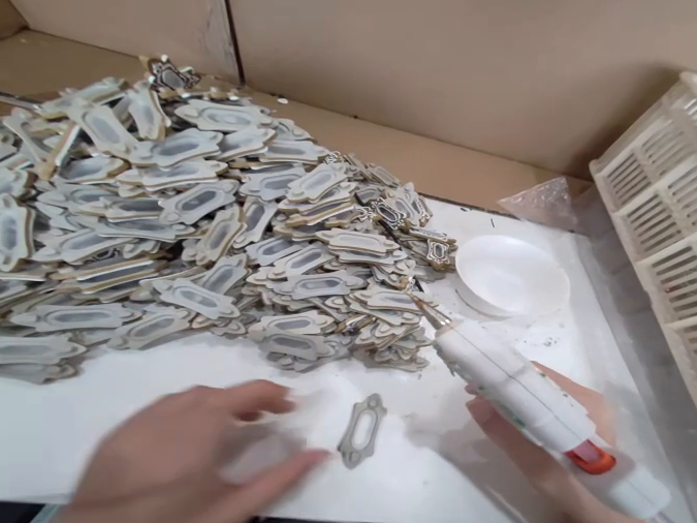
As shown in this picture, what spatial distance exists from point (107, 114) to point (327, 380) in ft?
0.899

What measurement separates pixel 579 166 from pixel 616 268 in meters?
0.237

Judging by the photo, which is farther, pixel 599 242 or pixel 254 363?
pixel 599 242

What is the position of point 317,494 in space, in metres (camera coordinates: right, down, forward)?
(-0.021, 0.196, 0.184)

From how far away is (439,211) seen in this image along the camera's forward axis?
401 millimetres

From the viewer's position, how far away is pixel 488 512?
0.569 ft

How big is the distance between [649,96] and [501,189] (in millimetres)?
214

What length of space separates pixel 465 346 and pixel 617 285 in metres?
0.351

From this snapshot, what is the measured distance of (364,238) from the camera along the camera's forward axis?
25.9 centimetres

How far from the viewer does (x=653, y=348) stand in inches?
10.76

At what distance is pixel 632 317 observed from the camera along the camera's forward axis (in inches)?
11.98

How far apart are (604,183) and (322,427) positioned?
0.479 meters

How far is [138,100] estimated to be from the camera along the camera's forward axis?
10.29 inches

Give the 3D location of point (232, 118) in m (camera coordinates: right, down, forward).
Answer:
(-0.075, -0.128, 0.269)

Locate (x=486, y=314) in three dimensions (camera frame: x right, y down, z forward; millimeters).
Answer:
(136, 68, 295)

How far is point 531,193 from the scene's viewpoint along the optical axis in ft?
1.361

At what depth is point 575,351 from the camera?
10.73 inches

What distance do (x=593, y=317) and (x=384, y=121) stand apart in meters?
0.453

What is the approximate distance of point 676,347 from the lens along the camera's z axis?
0.729 feet
